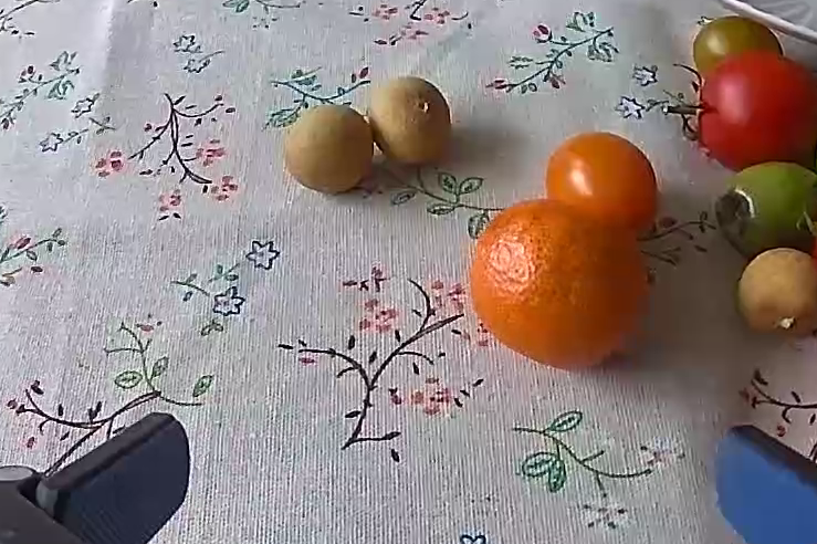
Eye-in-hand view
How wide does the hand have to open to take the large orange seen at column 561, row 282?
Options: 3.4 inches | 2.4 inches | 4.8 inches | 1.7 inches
1.7 inches
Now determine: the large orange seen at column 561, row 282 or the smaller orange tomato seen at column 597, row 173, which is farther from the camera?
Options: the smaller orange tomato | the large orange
the smaller orange tomato
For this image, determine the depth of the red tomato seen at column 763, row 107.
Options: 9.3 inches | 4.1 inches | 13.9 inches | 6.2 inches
9.3 inches
